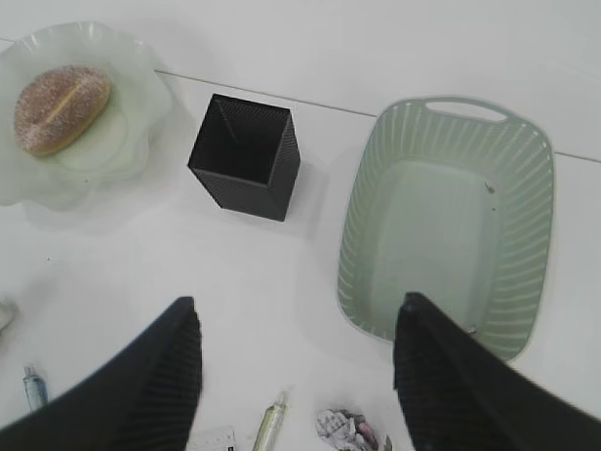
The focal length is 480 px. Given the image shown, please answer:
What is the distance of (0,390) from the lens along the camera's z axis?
0.47 m

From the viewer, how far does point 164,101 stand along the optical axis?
19.98 inches

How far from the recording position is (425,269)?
46.0 cm

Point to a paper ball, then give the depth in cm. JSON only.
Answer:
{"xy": [348, 432], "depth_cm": 42.6}

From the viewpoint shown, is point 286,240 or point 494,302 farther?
point 286,240

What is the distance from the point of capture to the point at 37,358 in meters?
0.47

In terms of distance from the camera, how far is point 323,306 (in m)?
0.46

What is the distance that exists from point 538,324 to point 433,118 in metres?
0.21

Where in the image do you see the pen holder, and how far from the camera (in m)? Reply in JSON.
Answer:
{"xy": [247, 153], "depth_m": 0.511}

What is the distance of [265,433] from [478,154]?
1.057 feet

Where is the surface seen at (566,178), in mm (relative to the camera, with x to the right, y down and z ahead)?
(261, -47, 473)

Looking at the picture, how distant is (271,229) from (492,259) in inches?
8.43

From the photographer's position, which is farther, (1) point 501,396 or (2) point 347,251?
(2) point 347,251

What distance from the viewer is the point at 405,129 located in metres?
0.45

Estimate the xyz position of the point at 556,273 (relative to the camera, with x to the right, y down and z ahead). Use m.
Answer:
(0.237, 0.044, 0.449)

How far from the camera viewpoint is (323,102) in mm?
523

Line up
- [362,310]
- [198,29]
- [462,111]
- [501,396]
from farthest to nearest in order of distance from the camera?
[198,29], [462,111], [362,310], [501,396]

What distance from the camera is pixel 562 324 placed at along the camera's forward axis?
1.430 feet

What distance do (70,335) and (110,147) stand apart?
20.1 cm
